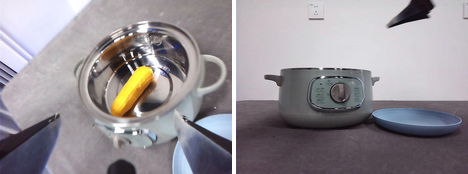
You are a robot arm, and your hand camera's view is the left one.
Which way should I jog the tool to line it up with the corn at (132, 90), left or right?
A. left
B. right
B.
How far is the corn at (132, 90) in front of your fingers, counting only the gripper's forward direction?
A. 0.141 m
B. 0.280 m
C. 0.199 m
C.
